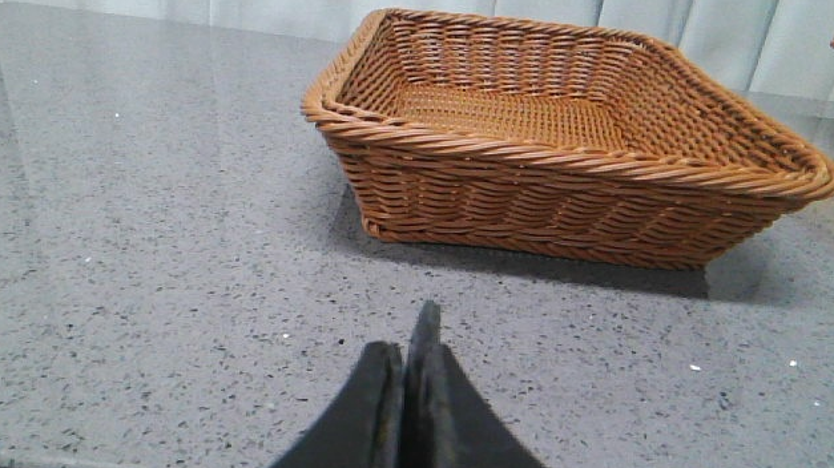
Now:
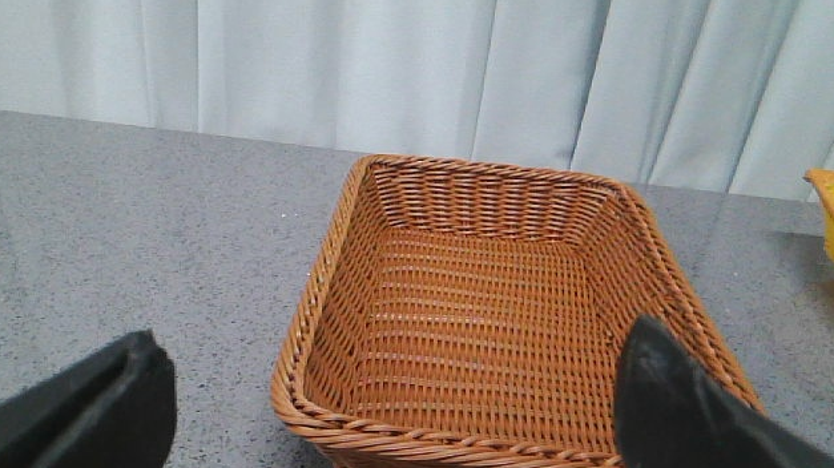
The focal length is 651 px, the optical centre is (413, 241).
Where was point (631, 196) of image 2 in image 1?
[658, 42]
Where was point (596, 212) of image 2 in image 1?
[621, 66]
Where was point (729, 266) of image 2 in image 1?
hidden
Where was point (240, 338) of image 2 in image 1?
[259, 145]
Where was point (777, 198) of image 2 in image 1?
[797, 97]
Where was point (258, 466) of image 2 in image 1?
[284, 221]
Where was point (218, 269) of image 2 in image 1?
[234, 104]
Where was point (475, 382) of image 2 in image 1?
hidden
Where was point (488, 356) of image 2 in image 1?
hidden
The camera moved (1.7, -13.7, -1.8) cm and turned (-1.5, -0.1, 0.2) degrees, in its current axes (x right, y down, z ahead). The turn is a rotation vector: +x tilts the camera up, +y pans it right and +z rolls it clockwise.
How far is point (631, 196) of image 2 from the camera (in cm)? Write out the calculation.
Same point in image 1: (658, 42)
Lens distortion: small
Without the rotation = (658, 42) rotated by (1.5, 0.1, -0.2) degrees = (661, 22)
Disparity in y = 22 - 196 = -174 px
Pixels from centre = 22 - 241 = -219 px
Depth = (focal length * move down - pixels from centre * move ahead) / disparity = (651 * (-13.7) - (-219) * (-1.8)) / (-174) = (-8918.7 - 394.2) / (-174) = -9312.9 / (-174) = 53.5 cm
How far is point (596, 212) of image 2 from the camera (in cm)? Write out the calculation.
Same point in image 1: (621, 66)
Lens distortion: small
Without the rotation = (621, 66) rotated by (1.5, 0.1, -0.2) degrees = (623, 47)
Disparity in y = 47 - 212 = -165 px
Pixels from centre = 47 - 241 = -194 px
Depth = (focal length * move down - pixels from centre * move ahead) / disparity = (651 * (-13.7) - (-194) * (-1.8)) / (-165) = (-8918.7 - 349.2) / (-165) = -9267.9 / (-165) = 56.2 cm
